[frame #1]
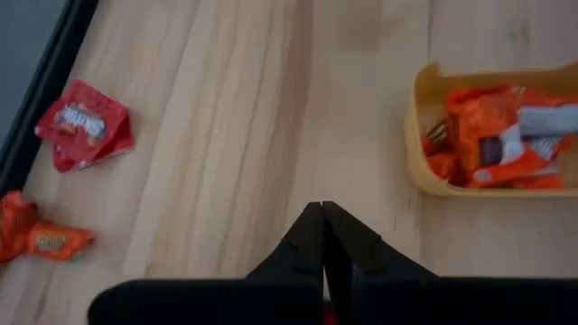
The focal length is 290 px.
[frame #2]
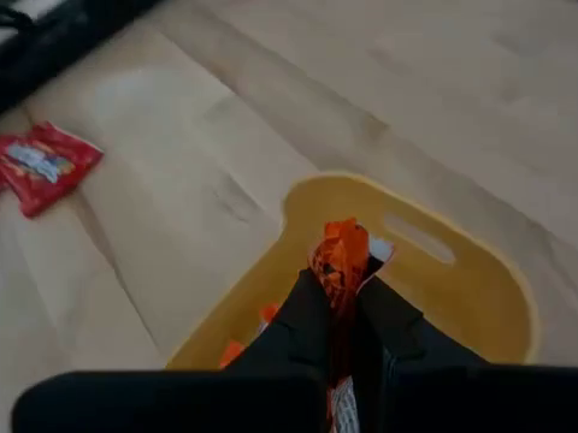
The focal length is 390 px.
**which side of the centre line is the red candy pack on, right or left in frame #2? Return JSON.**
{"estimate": "left"}

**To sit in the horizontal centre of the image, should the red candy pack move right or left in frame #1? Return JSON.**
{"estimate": "right"}

